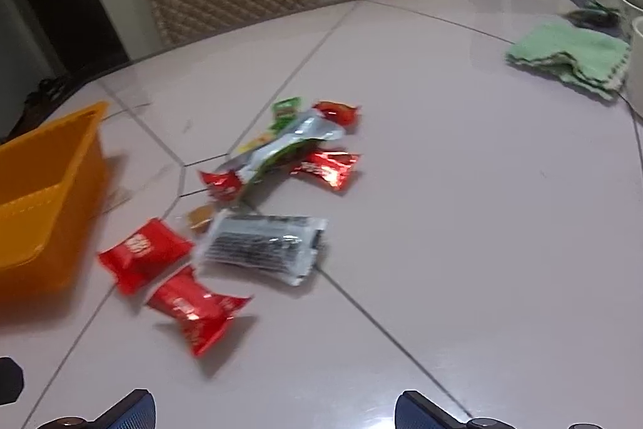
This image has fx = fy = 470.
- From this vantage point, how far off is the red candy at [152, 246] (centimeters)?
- Depth: 34 centimeters.
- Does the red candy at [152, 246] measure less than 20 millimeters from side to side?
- no
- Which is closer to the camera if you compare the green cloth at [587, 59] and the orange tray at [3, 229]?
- Should be the green cloth.
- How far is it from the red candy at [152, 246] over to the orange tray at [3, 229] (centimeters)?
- It comes to 26 centimeters.
